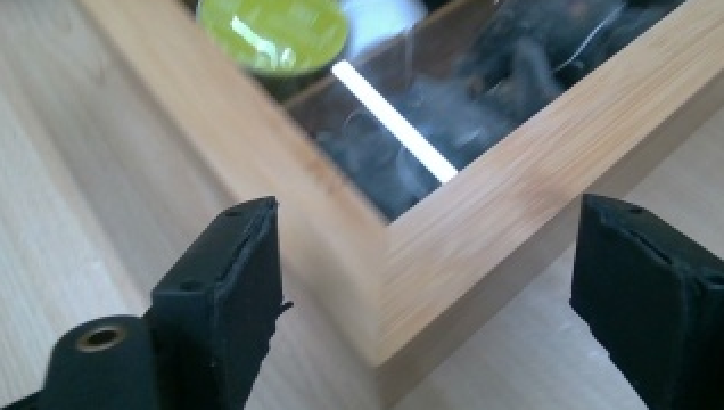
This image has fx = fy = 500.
**Question:** Which is at less depth: point (48,199) or point (656,117)?
**Answer:** point (656,117)

**Question:** Need depth of point (299,354) from the camera. I need it in centimeters.
**Answer:** approximately 18.9 centimetres

**Question:** Find the distance between point (349,156) and the camera. I need it in centimeters.
**Answer:** approximately 15.8 centimetres

**Question:** Find the depth of point (267,112). I need it in centimeters.
**Answer:** approximately 13.6 centimetres

**Question:** Looking at this photo, what's the depth of point (144,187) in centimeters?
**Answer:** approximately 22.8 centimetres

